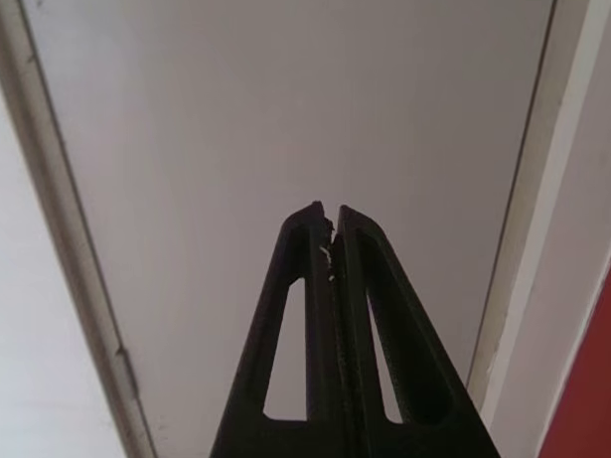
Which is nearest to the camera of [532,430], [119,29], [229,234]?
[119,29]

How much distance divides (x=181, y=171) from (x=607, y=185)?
0.449 metres

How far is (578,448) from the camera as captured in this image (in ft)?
2.797

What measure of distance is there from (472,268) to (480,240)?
4.4 cm

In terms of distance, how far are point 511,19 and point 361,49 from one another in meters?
0.141

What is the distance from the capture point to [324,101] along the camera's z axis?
0.654 metres

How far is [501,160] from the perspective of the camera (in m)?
0.712

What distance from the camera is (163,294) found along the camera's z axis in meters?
0.797

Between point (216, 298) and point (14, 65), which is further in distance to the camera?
point (216, 298)

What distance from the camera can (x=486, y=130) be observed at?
68.8 cm

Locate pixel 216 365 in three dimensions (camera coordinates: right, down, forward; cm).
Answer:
(-12.4, 18.7, 88.2)

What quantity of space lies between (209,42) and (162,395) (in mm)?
532

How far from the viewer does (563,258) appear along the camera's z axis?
2.477 feet

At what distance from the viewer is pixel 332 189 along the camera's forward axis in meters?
0.718

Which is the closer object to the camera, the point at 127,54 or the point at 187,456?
the point at 127,54

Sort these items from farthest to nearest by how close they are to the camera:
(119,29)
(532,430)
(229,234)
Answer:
1. (532,430)
2. (229,234)
3. (119,29)

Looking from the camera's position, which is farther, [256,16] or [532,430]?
[532,430]

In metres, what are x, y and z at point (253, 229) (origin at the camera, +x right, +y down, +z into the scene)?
(-0.060, 0.000, 0.744)

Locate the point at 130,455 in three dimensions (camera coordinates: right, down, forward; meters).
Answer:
(-0.271, 0.350, 0.975)

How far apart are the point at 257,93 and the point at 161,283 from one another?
0.912 feet

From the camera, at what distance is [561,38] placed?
24.93 inches

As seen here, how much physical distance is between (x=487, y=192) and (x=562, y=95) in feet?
0.419

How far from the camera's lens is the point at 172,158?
678mm
